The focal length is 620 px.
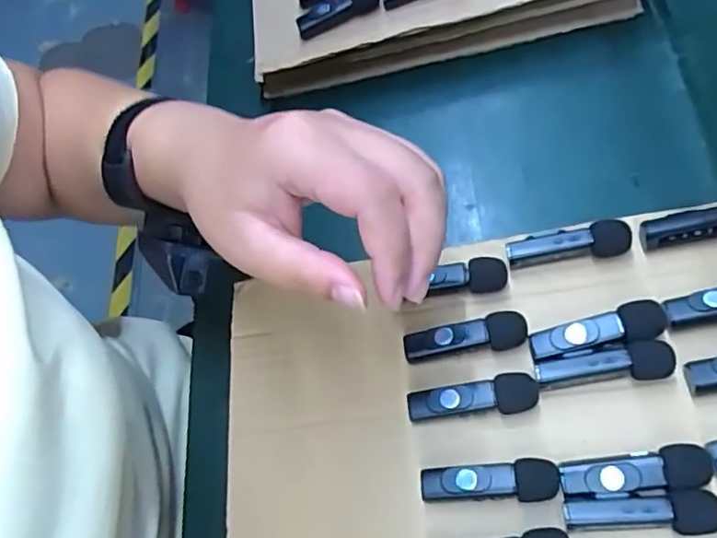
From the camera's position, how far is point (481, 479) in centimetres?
29.2

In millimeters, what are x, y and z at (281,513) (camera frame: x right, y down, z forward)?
(-40, 127, 319)

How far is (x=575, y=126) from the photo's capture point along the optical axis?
1.438 feet

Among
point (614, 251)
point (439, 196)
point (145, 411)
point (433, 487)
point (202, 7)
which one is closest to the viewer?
point (439, 196)

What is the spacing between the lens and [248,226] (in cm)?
24.3

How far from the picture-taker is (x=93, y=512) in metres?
0.276

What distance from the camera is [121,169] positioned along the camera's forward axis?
32.7 centimetres

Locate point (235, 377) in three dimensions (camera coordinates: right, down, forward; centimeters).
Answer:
(-7.2, 6.3, 36.0)

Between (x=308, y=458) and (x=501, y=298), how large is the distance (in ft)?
0.450

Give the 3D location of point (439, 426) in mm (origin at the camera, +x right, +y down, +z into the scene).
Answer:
(42, 83, 323)

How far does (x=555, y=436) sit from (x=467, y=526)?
6.3cm

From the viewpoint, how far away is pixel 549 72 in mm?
459

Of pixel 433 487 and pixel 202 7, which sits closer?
pixel 433 487

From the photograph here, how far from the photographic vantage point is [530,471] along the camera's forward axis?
29.2 cm

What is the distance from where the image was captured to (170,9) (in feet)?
5.535

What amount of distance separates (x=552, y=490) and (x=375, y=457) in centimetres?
8.9

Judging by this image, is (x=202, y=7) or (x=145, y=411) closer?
(x=145, y=411)

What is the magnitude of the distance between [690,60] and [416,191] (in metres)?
0.316

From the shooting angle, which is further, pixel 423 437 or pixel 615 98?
pixel 615 98

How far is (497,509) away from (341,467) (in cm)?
8.2

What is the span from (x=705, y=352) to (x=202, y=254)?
0.262 meters

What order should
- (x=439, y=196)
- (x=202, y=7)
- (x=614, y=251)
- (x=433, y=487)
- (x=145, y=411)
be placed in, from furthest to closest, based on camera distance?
(x=202, y=7)
(x=145, y=411)
(x=614, y=251)
(x=433, y=487)
(x=439, y=196)

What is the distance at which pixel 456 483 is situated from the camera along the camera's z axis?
294 mm
